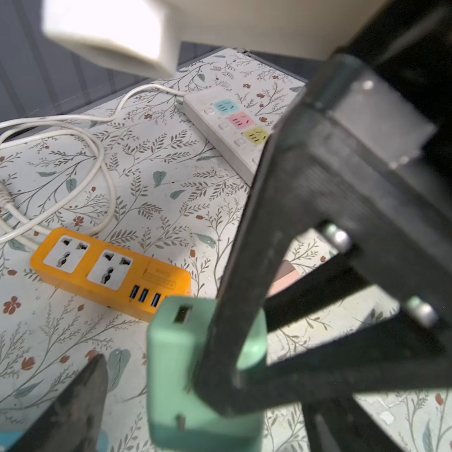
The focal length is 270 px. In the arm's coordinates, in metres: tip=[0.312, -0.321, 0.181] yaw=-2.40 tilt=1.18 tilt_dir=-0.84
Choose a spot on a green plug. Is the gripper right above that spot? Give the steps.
Green plug: pixel (187, 427)
Where the gripper would land: (200, 370)
Error right in the image: about -0.005 m
Error up in the image: about -0.014 m
Image right, in the arm's axes = (cos(yaw), sin(yaw)) = (cos(-2.40), sin(-2.40)) = (-0.737, -0.675)
Image up, in the arm's axes = (-sin(yaw), cos(yaw)) = (0.675, -0.737)
Move = error right * image right + error up * image up = -0.005 * (-0.737, -0.675) + (-0.014) * (0.675, -0.737) = (-0.006, 0.014) m
Target = tip + move = (0.312, -0.321) + (-0.006, 0.014) = (0.306, -0.307) m
Length of the move = sqrt((-0.006)^2 + 0.014^2) = 0.015 m
Lined up (within 0.02 m)? 0.015 < 0.02, so yes
